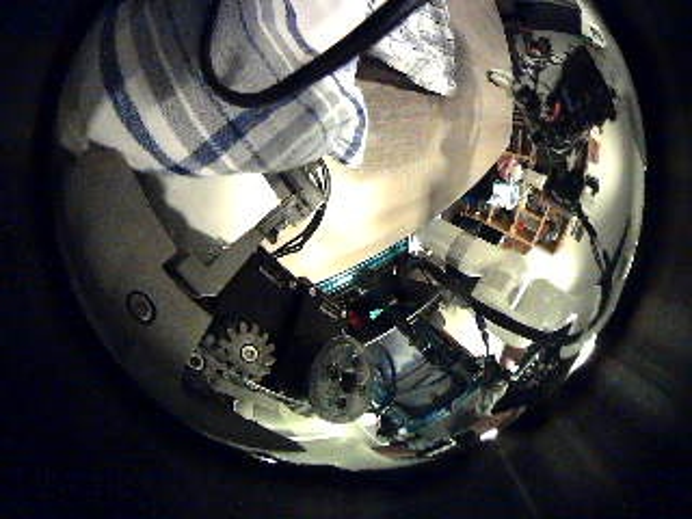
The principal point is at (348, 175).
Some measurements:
From the viewpoint of this shot, is the point at (323, 241) under 400 mm away?
a: Yes
b: No
a: Yes
From the viewpoint of this shot, is the point at (437, 130) under 500 mm away?
a: No
b: Yes
b: Yes
From the viewpoint of this shot, is the point at (420, 234) under 700 mm away?
a: Yes
b: No
a: Yes
From the viewpoint of this shot, is the point at (373, 91) under 260 mm away?
a: Yes
b: No
a: Yes
From the viewpoint of this shot, is the point at (444, 130) under 100 mm away?
a: Yes
b: No
b: No
From the viewpoint of this shot, is the point at (260, 180) under 120 mm away?
a: No
b: Yes
a: No
